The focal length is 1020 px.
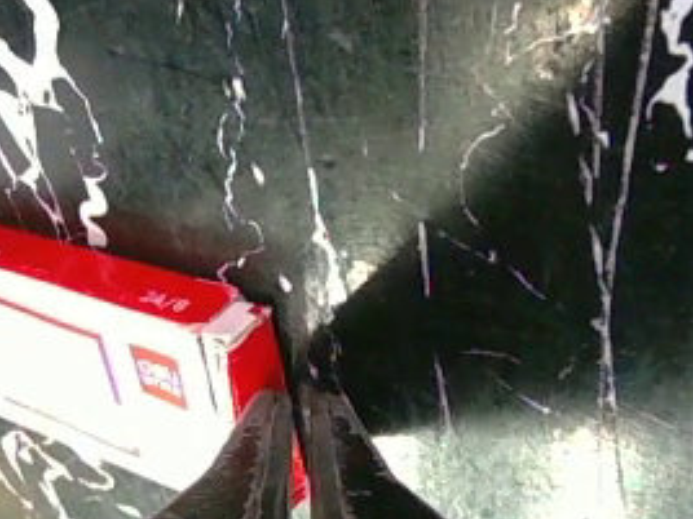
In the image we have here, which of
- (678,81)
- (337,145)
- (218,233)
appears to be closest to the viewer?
(678,81)

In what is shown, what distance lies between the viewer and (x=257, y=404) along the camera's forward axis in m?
0.14

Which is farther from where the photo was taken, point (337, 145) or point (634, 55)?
point (337, 145)

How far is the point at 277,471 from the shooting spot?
0.11 m

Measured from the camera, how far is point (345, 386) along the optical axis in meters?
0.14

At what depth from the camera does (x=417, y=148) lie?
0.11 metres

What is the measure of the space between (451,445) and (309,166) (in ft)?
0.14

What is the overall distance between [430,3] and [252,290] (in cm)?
5.6

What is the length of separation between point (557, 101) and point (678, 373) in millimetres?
34

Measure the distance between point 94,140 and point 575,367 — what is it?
0.07 m

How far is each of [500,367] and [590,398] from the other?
0.038 ft

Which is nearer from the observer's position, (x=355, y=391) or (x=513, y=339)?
(x=513, y=339)

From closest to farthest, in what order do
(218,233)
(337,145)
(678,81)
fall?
(678,81), (337,145), (218,233)

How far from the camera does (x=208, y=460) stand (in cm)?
15.4

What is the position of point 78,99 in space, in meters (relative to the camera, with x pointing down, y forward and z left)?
(-0.022, 0.141, 0.038)

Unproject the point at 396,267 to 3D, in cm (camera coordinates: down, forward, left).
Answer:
(0.1, 12.6, -0.6)

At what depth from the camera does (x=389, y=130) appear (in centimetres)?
11.5

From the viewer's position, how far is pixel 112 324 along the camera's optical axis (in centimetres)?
14.8

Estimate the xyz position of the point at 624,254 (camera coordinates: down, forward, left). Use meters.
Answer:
(0.000, 0.107, -0.029)

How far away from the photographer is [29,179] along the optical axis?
15.9 cm

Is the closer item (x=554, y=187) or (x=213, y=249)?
(x=554, y=187)

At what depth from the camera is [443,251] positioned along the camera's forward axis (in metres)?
0.12
